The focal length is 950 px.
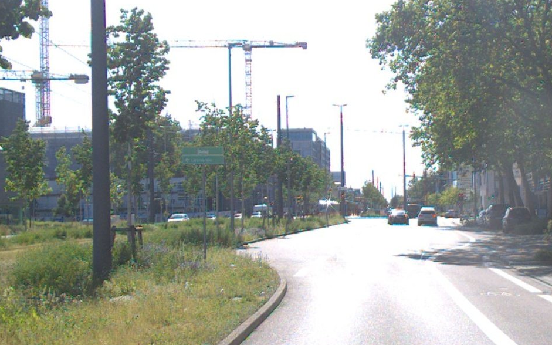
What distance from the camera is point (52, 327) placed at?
11.1 m

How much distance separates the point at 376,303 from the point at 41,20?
7642 millimetres

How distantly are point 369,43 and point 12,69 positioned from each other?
3771 centimetres

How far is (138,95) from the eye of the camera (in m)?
22.2

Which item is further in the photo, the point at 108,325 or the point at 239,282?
the point at 239,282

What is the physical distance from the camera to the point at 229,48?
44001 mm

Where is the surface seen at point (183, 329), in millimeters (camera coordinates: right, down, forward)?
(-1106, 1804, 11556)

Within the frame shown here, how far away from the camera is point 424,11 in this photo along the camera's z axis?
44086 mm

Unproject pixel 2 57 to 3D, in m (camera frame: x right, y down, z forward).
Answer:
(-3.08, -1.24, 11.21)

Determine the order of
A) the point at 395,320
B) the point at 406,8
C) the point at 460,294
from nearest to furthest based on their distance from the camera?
the point at 395,320
the point at 460,294
the point at 406,8

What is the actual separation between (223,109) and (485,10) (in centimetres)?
1233

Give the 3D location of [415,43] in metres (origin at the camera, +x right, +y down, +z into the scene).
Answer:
(6.90, -6.12, 46.79)

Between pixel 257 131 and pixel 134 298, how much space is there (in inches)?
1280

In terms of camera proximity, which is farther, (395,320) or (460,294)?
(460,294)

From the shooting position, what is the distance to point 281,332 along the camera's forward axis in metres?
12.2

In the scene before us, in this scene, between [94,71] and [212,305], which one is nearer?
[212,305]

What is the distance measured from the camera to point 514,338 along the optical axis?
1133 cm

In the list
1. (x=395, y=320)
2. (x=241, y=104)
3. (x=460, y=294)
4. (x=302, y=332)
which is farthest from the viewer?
(x=241, y=104)

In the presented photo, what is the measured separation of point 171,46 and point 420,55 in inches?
933

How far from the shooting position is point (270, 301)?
15.2 meters

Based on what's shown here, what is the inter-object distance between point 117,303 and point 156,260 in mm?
7281

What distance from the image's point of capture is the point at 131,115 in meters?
21.9

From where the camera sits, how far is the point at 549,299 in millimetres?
16688
